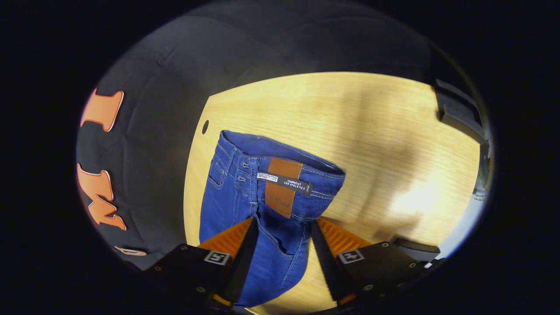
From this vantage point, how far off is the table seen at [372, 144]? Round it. 12 cm
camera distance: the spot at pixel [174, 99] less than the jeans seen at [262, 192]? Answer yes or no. no
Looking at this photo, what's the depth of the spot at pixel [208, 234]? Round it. 31 cm
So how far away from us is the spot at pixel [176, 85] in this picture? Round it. 36 cm
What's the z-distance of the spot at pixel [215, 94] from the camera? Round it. 52 cm
